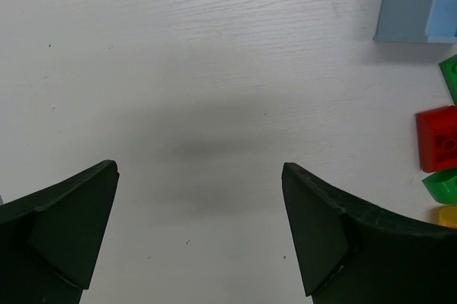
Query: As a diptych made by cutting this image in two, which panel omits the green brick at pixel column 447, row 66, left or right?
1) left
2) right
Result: 1
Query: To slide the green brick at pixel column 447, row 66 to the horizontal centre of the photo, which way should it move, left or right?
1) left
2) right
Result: 1
